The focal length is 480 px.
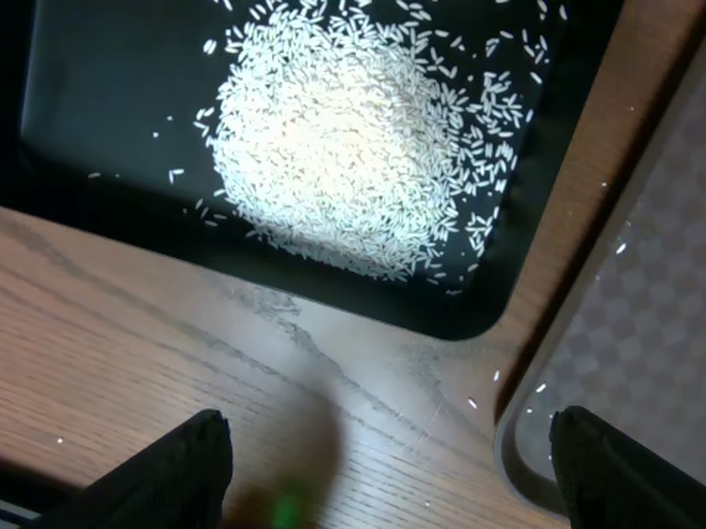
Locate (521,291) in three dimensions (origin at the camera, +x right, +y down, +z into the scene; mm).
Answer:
(92, 15, 255)

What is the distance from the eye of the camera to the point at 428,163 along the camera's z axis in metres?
0.240

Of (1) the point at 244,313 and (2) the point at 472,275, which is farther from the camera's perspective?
(1) the point at 244,313

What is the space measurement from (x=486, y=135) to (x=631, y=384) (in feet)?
0.531

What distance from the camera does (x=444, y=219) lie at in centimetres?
24.7

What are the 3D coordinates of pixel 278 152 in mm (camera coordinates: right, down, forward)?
(-37, -57, 246)

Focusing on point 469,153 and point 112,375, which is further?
point 112,375

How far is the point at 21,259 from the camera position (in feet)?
0.913

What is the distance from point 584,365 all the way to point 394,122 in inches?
6.62

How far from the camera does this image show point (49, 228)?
272 mm

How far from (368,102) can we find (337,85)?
0.017 metres

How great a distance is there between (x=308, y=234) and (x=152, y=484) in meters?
0.190

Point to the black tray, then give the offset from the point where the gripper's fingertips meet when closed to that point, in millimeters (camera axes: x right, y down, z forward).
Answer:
(61, 132), offset (-156, -102, 161)

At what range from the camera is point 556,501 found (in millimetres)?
275

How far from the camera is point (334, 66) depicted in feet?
0.768

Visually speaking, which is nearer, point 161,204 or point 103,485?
point 103,485

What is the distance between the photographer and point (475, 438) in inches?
10.96

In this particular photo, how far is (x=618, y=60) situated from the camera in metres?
0.223
